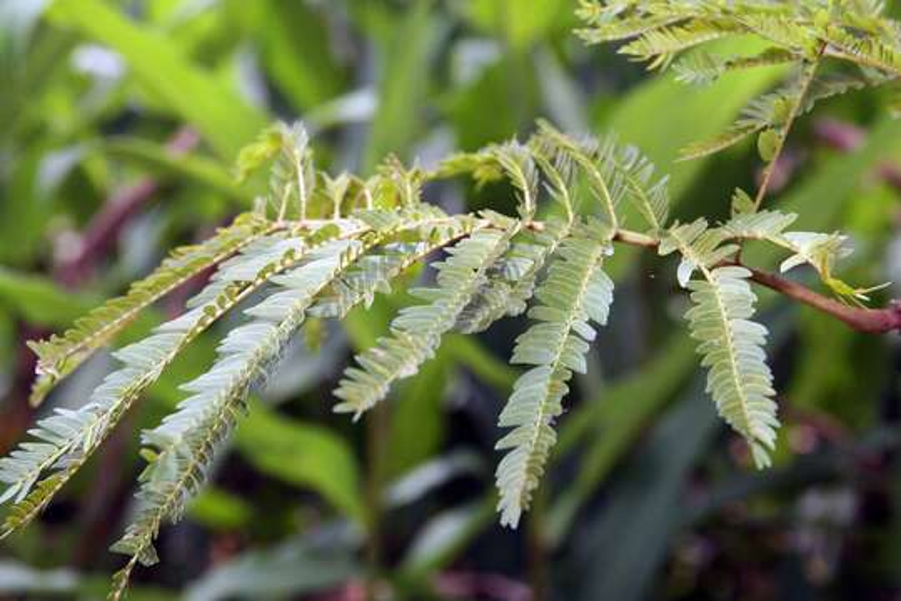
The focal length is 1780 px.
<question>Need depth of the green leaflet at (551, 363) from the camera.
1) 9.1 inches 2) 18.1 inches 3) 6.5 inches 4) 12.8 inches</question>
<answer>2</answer>
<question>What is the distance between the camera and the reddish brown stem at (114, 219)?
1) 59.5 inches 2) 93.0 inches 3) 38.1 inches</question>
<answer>3</answer>
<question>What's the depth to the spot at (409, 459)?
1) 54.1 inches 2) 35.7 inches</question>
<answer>2</answer>
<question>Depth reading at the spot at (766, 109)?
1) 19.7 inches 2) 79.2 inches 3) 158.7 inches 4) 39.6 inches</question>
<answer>1</answer>
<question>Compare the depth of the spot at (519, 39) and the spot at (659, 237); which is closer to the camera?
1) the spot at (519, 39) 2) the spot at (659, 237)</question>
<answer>2</answer>
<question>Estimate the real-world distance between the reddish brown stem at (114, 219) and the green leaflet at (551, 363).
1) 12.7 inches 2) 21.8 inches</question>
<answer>2</answer>
